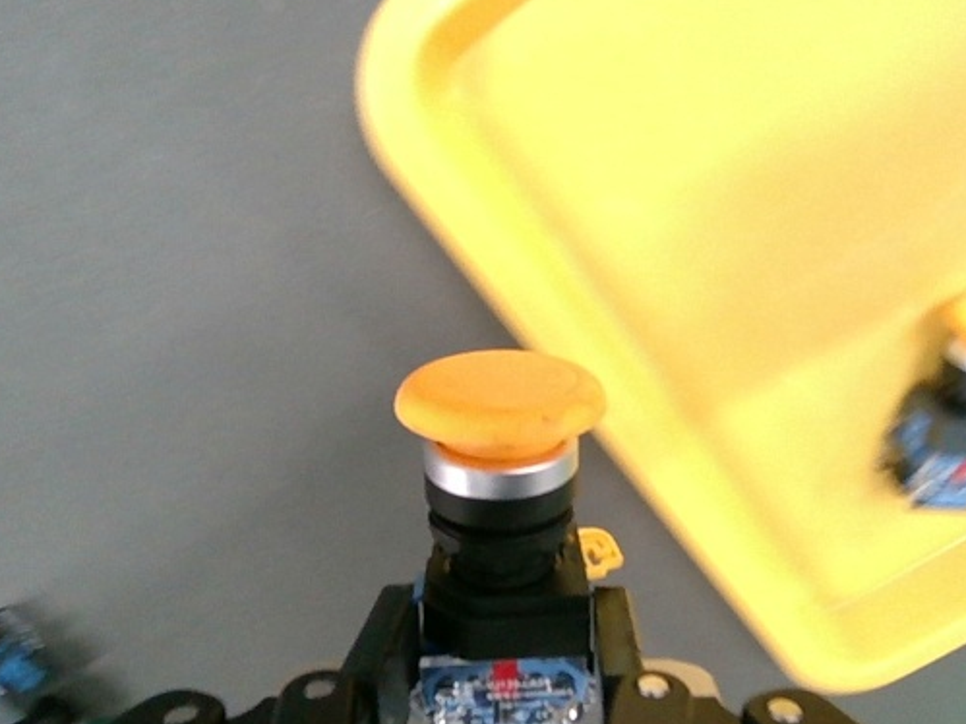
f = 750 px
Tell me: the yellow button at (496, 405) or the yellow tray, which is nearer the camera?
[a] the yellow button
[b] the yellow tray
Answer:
a
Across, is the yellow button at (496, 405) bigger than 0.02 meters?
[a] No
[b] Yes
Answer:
b
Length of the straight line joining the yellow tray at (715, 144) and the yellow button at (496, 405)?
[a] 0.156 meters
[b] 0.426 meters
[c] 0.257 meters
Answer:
a
